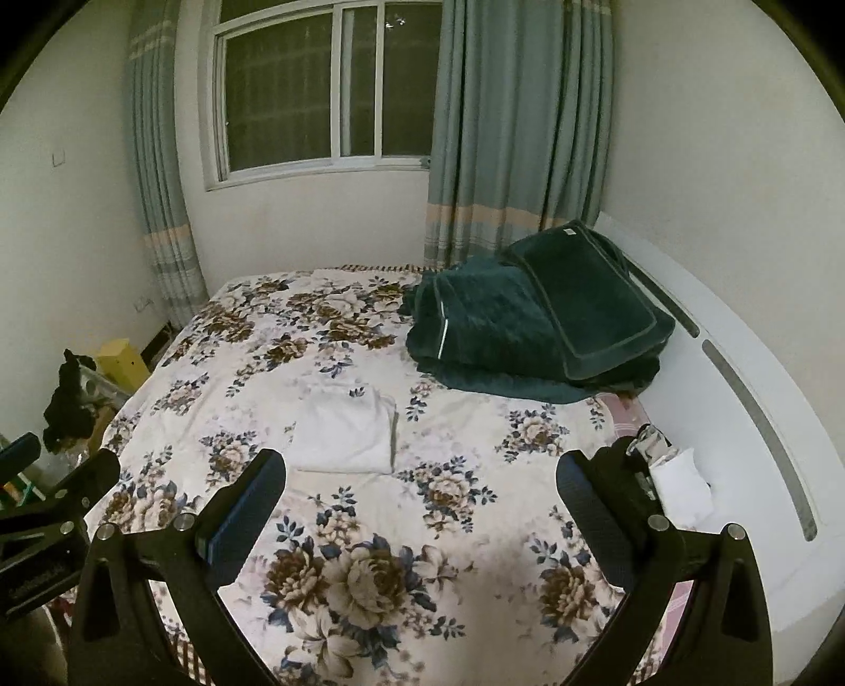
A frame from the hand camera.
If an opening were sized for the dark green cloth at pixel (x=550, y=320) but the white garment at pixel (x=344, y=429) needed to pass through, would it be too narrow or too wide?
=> too wide
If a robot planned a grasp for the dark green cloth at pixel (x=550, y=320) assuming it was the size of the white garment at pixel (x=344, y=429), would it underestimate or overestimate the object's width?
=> underestimate
